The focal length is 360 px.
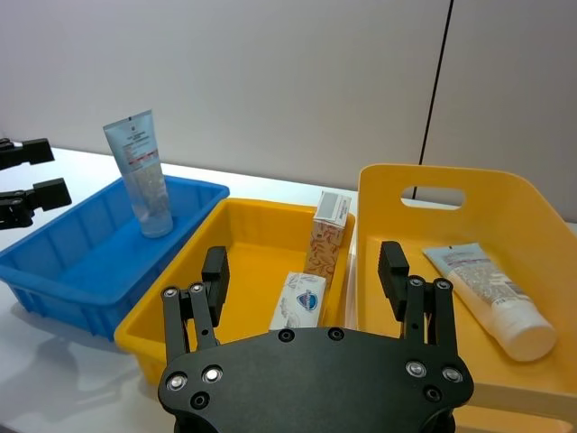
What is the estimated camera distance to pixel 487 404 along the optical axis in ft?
0.72

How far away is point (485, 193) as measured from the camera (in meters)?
0.45

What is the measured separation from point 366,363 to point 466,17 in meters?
0.49

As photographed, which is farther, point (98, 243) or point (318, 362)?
point (98, 243)

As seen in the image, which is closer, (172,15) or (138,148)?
(138,148)

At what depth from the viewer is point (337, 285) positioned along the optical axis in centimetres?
34.0

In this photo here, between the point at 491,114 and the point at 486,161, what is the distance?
72 mm

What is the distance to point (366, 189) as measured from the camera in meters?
0.46

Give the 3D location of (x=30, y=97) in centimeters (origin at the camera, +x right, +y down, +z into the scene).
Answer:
(-53.5, -24.2, 72.2)

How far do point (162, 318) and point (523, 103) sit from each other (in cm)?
52.2

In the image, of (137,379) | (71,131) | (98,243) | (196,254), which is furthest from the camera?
(71,131)

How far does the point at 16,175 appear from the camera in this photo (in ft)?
2.19

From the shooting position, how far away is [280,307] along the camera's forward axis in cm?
26.7

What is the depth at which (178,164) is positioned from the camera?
709mm

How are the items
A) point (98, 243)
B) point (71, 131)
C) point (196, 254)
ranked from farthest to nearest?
1. point (71, 131)
2. point (98, 243)
3. point (196, 254)

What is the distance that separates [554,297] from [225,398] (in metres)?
0.38

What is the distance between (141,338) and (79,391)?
0.347 feet

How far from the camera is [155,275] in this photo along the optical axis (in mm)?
375

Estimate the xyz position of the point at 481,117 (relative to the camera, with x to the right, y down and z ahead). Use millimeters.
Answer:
(273, -139, 501)

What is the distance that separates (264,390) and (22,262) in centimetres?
42.3

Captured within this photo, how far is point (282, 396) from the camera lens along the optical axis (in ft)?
0.34

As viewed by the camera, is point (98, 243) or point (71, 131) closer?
point (98, 243)

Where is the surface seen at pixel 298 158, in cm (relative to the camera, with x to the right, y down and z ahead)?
(1.5, -10.1, 62.8)
